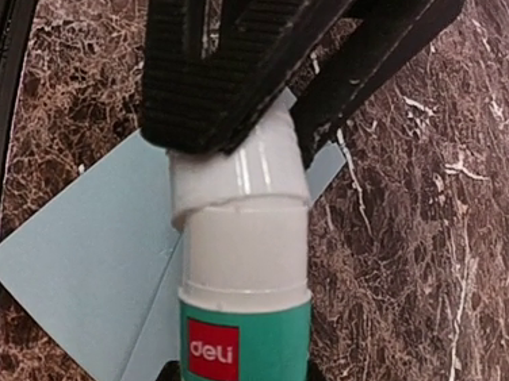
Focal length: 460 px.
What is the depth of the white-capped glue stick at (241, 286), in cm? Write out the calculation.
Real size ≈ 2.0 cm
Edge pixels: (180, 289), (306, 283)
Size in the image = √((306 - 180)² + (289 - 283)²) = 126 px
Distance from the camera = focal length × real size / size in the image = 460 × 2.0 / 126 = 7.3 cm
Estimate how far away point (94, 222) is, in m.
0.229
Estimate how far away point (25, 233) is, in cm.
21.0
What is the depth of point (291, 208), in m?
0.072
